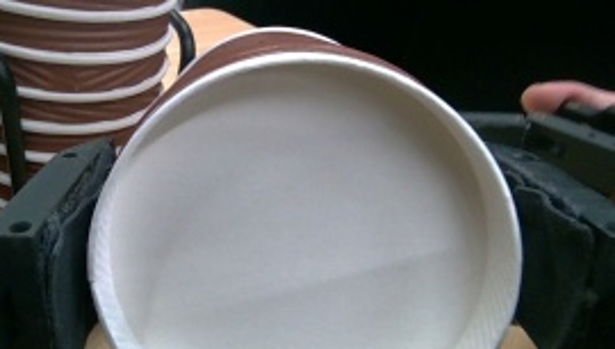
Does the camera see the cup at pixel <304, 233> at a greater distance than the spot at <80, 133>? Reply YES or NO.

NO

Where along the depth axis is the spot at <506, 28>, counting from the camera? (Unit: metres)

It's 1.111 m away.

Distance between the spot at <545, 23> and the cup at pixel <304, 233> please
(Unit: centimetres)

Best guess: 114.0 cm.

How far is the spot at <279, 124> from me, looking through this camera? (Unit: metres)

Around 0.081 m.

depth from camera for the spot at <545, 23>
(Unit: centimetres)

The spot at <545, 23> sits about 106.9 cm away.

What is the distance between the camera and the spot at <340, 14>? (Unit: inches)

It's about 52.6 in away.

